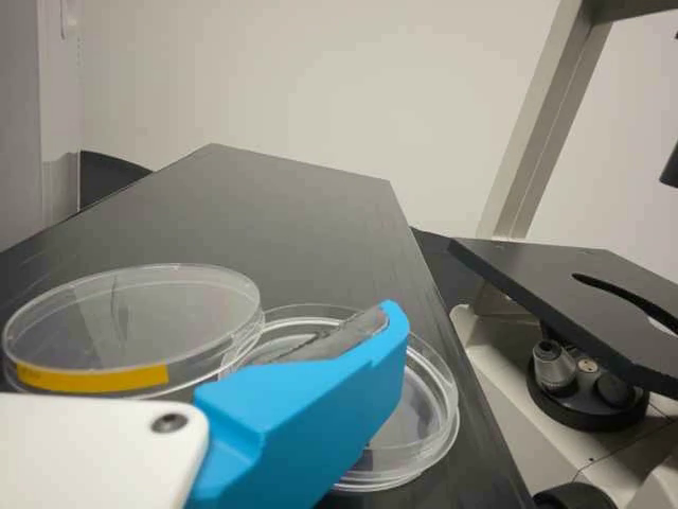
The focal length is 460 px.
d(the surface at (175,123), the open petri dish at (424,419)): 0.925 m
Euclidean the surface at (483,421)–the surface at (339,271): 0.143 m
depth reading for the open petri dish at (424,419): 0.185 m
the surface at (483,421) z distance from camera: 0.194 m
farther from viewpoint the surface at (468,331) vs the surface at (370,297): the surface at (468,331)
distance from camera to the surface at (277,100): 0.938 m
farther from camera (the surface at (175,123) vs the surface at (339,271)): the surface at (175,123)
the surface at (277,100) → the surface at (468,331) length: 0.712 m
